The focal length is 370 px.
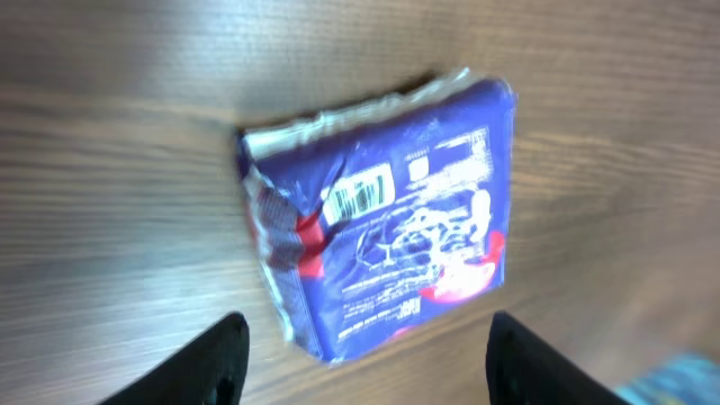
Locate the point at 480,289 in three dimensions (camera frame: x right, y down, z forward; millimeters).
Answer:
(71, 51, 217)

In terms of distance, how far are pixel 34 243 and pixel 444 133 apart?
0.592 ft

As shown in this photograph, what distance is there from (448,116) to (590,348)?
19.11 inches

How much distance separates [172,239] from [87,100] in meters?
0.070

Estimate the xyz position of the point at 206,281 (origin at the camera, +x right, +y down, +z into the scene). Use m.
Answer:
(-0.083, 0.042, 0.195)

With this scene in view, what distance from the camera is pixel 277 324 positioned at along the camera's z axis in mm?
229

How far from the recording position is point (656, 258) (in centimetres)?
47.1

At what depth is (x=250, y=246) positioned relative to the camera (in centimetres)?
19.9

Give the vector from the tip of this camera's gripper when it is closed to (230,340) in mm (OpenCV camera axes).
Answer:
(-29, -3, -12)

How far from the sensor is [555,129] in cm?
27.6

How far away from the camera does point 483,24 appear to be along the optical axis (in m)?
0.209

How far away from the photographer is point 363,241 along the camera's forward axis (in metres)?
0.158

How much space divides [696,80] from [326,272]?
40.4 cm

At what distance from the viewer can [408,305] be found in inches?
7.62

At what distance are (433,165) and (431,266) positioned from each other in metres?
0.054

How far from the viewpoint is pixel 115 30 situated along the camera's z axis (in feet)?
0.448

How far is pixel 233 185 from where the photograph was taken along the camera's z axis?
0.181 m

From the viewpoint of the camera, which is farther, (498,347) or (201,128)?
(201,128)

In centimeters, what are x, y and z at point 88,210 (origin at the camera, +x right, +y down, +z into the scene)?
(-11.8, 0.3, 15.7)

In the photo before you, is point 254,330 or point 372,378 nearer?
point 254,330

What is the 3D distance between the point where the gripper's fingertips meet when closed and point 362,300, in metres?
0.081

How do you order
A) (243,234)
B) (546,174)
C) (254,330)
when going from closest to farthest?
(243,234) → (254,330) → (546,174)

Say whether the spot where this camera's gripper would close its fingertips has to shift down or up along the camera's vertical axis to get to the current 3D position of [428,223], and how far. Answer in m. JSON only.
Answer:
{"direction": "up", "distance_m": 0.025}

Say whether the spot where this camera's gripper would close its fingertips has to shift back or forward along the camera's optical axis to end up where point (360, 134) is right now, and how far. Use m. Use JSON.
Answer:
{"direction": "forward", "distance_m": 0.055}

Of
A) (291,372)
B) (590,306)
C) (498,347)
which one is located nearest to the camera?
(498,347)

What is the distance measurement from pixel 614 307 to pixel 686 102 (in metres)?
0.265

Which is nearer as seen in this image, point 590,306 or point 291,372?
point 291,372
